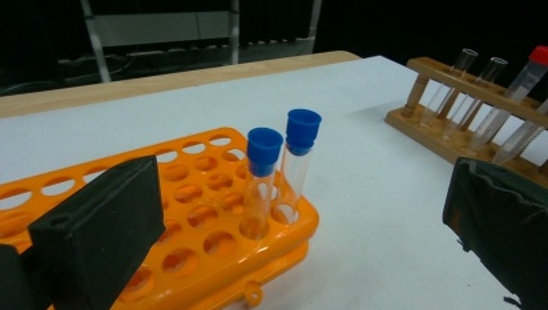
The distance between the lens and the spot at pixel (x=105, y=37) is one hundred forty-five centimetres.
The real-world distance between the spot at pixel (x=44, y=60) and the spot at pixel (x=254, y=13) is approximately one hundred forty-two centimetres.
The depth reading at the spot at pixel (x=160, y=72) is one hundred eighty-three centimetres.
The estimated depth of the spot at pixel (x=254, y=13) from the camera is two hundred twenty-one centimetres.
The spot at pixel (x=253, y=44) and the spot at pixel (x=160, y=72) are eighty-six centimetres apart.
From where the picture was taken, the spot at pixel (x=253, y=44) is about two hundred thirty-seven centimetres away.
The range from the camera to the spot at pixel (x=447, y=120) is thirty-eight centimetres.
